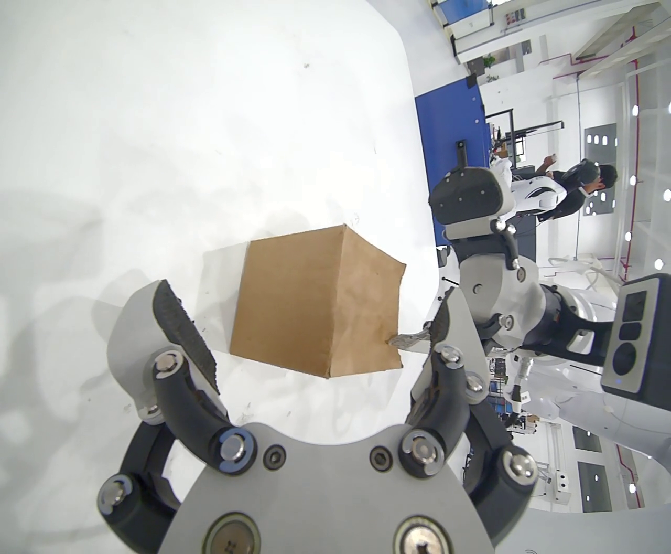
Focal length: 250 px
Input: Okay, the point at (428, 295) versus the point at (507, 39): which one's closer to the camera? Reply in plain English.
Output: It's the point at (428, 295).
Input: Tell me the distance from the camera to the point at (188, 236). Roughly is fine. Reply in plain English.
Output: 15 centimeters or so.
Input: Of the point at (491, 305) and the point at (521, 53), which one is farther from the camera? Reply in plain English.
Output: The point at (521, 53), I'd say.
